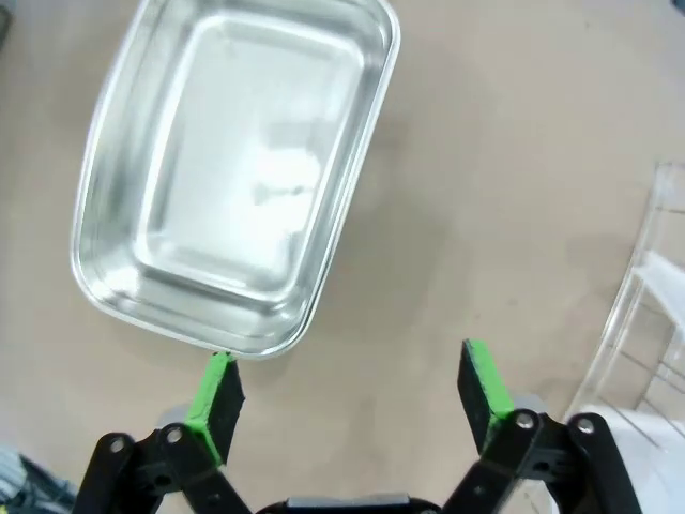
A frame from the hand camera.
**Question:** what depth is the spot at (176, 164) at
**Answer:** 8.2 in

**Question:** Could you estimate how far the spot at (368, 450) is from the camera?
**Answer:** 10.1 in

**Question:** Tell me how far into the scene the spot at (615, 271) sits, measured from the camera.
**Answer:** 9.4 in

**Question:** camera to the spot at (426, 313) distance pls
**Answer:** 9.3 in

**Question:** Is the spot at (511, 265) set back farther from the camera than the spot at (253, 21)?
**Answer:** Yes

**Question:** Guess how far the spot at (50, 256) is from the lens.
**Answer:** 8.4 in

